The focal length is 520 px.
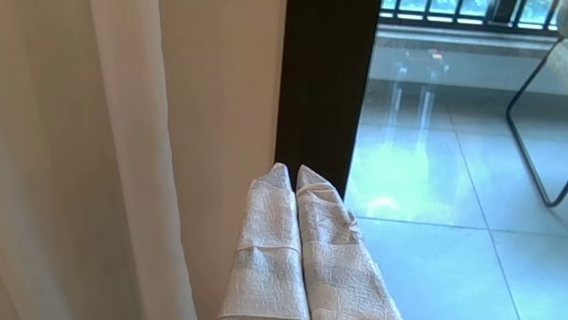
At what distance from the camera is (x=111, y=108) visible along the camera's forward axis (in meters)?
0.468

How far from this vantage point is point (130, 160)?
505mm

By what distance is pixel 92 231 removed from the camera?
2.021 feet

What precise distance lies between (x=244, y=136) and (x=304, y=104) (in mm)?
99

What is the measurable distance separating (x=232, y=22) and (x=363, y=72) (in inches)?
7.28

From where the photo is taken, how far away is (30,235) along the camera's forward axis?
538 mm

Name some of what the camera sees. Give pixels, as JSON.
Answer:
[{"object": "thin white sheer", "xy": [112, 162]}]

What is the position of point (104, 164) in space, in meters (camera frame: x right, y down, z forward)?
(-0.197, 0.006, 0.561)

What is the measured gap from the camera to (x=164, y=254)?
1.942 ft

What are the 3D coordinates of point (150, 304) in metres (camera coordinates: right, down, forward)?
(-0.172, 0.186, 0.642)

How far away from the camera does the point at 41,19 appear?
1.514 feet

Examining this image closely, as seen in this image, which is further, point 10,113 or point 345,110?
point 345,110

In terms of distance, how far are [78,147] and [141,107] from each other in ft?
0.409

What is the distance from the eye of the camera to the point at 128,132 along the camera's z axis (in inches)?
19.00

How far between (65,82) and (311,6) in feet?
0.876

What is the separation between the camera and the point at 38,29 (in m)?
0.466
